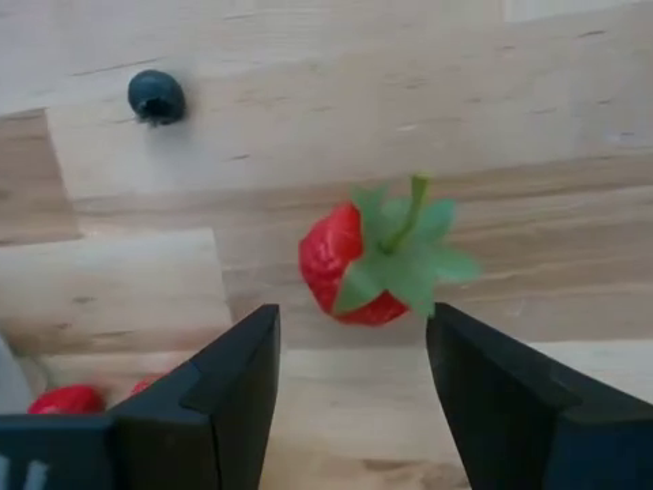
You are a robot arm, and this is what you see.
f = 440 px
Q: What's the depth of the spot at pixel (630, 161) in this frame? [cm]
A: 11 cm
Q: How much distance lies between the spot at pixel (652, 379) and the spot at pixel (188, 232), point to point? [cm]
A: 15 cm
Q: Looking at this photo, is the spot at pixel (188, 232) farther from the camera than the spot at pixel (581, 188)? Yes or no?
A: yes
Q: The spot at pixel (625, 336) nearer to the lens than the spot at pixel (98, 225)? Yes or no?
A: yes
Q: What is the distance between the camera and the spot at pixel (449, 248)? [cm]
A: 12 cm
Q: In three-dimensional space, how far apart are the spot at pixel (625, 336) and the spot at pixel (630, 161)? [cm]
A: 5 cm
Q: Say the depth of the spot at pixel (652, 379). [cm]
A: 13 cm
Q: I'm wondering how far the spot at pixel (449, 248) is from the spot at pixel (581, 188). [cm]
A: 4 cm
